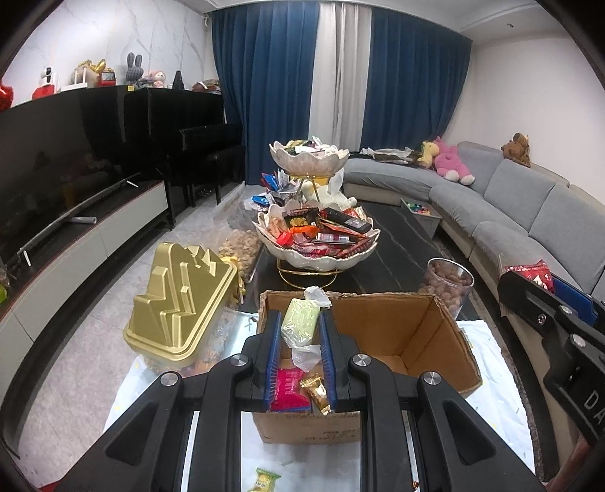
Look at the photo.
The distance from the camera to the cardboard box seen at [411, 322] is 30 centimeters.
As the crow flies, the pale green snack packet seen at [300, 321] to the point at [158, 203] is 162 centimeters.
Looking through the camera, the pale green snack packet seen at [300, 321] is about 12 centimeters away.
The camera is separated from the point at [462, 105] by 182 centimeters.
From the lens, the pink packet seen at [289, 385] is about 27 centimeters away.
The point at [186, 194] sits 187 centimeters from the camera.
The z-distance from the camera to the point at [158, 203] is 135 centimeters.
